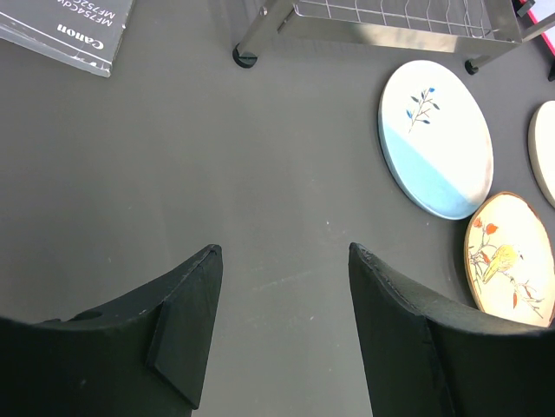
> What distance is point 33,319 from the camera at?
~21.5 cm.
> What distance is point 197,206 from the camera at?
~28.0 cm.
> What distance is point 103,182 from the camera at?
~24.9 cm.
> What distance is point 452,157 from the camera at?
~44.0 cm.
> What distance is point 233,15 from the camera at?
~32.8 cm.
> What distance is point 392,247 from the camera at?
~37.6 cm.
